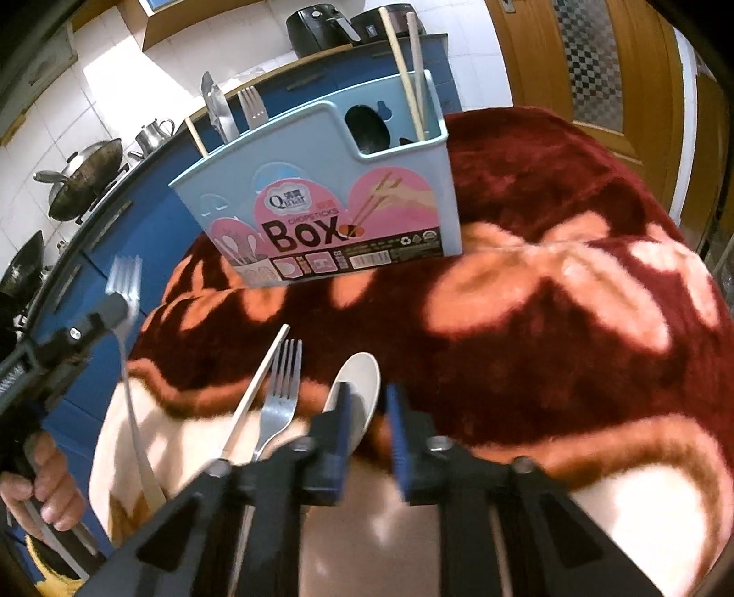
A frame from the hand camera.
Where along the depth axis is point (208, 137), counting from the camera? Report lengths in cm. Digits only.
50.1
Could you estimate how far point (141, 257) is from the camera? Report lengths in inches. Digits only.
19.8
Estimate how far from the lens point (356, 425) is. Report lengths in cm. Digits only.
11.3
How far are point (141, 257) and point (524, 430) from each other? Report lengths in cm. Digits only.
75.8
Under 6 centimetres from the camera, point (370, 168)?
No
